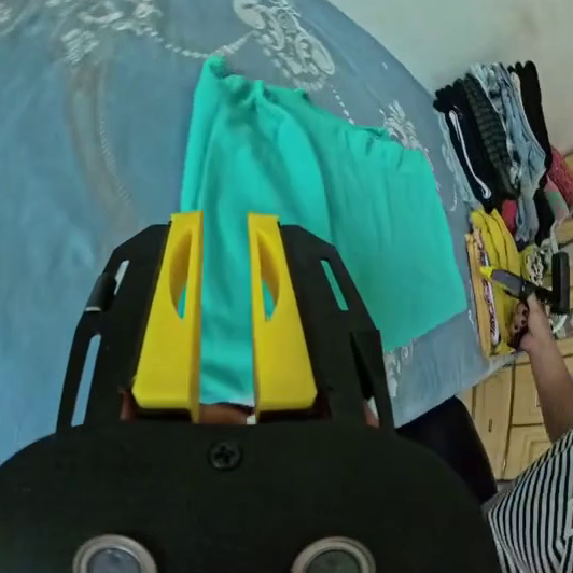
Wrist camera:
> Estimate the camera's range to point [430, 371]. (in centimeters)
61.9 cm
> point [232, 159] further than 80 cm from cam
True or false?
false
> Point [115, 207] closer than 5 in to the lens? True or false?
false
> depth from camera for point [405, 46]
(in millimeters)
902 mm
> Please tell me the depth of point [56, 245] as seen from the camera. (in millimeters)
216 mm
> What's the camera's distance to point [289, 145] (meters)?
0.402 m
